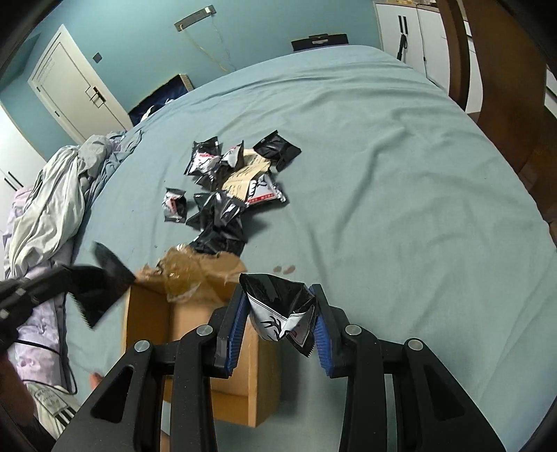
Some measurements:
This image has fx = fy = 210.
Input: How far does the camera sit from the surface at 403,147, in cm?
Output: 27.3
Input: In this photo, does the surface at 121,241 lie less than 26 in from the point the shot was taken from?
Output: yes
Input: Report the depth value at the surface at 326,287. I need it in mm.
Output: 225
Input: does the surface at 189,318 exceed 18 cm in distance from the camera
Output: yes
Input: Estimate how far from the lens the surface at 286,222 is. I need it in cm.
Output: 27.8
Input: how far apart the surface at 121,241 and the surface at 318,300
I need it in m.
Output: 0.458
